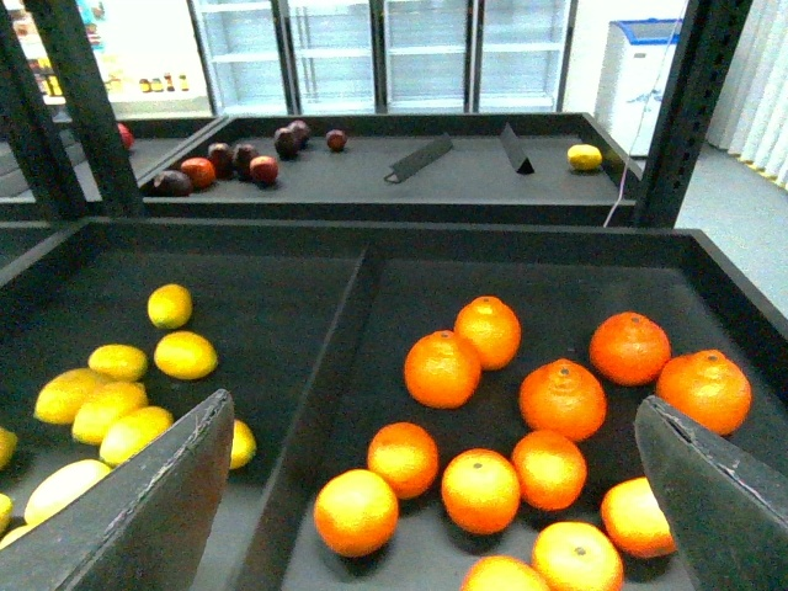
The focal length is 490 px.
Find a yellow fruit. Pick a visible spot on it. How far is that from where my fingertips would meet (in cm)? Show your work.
Where the fingertips would meet: at (432, 411), depth ≈ 10.0 cm
Yellow fruit: at (185, 353), depth ≈ 68.1 cm
Ahead = object depth − fingertip depth = 68.1 − 10.0 = 58.1 cm
Right of the fingertips ≈ -29.9 cm
Down from the fingertips ≈ 5.1 cm
Total distance = √(ahead² + right² + down²) = √(58.1² + (-29.9)² + 5.1²) = 65.5 cm
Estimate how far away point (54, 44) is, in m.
0.89
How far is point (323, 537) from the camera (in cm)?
45.7
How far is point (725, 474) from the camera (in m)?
0.08
